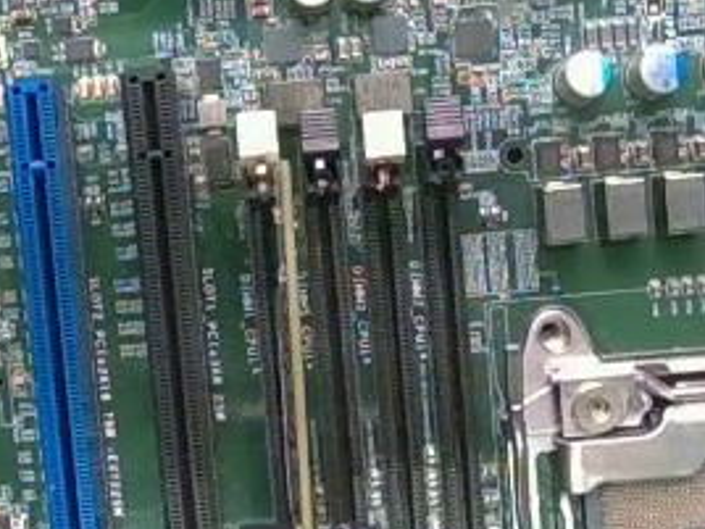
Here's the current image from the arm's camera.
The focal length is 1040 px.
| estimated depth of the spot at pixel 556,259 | 0.190 m. |
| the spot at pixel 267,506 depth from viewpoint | 0.190 m. |
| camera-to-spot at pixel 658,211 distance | 0.189 m. |
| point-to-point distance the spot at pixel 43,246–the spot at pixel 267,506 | 0.062 m. |
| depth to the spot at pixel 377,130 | 0.168 m. |
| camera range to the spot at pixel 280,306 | 0.185 m. |
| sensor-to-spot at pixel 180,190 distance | 0.181 m. |
